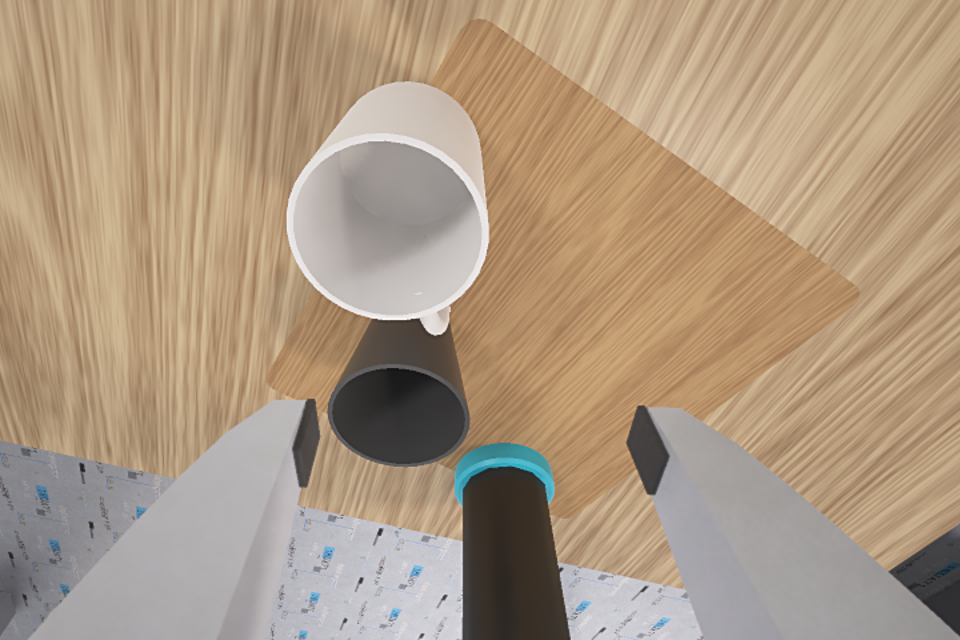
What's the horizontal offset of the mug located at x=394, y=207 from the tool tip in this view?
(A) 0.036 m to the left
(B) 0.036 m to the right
(A)
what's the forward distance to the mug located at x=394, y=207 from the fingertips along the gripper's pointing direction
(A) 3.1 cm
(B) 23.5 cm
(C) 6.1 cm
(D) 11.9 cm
(B)
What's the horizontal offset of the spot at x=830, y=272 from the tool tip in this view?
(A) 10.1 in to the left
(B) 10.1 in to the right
(B)
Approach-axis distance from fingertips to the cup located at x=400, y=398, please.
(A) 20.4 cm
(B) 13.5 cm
(A)
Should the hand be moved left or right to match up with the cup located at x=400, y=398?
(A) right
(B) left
(B)
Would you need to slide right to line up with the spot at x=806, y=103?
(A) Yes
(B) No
(A)
